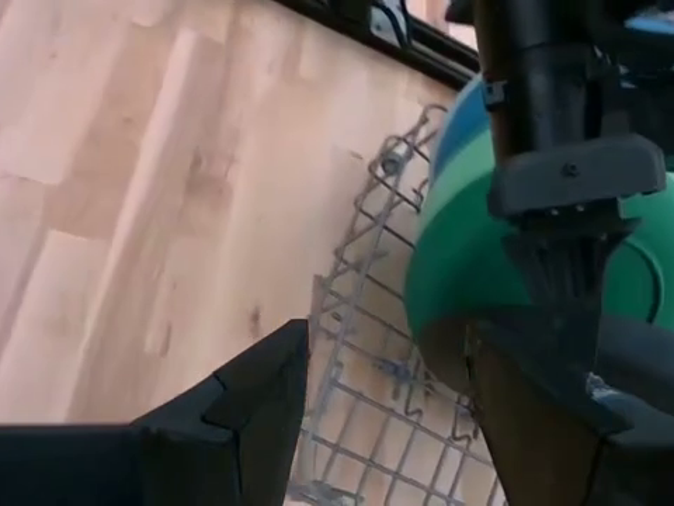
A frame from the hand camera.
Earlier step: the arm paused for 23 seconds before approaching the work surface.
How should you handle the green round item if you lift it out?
Grip it gently by its edge and lift it clear of the wires before moving it sideways.
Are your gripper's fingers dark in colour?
Yes, they're dark.
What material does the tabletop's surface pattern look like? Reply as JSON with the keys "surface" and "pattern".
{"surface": "tabletop", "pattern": "wood grain"}
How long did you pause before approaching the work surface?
I paused for 23 seconds before approaching the work surface.
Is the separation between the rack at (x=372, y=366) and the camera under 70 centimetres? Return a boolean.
True
